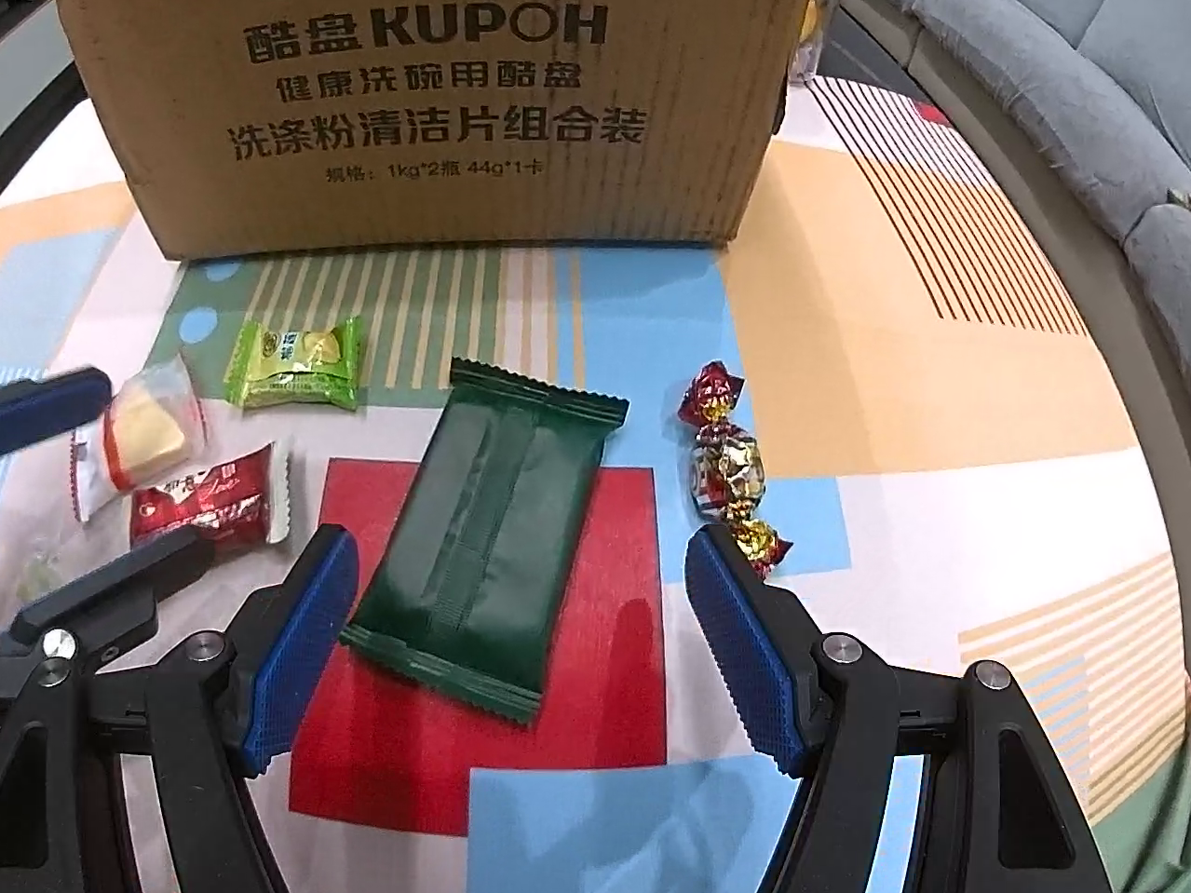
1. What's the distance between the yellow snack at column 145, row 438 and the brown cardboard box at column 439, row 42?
0.152m
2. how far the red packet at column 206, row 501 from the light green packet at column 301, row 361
0.054m
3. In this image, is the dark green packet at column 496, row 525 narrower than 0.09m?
Yep
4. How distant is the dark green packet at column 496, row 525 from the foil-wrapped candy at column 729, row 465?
0.064m
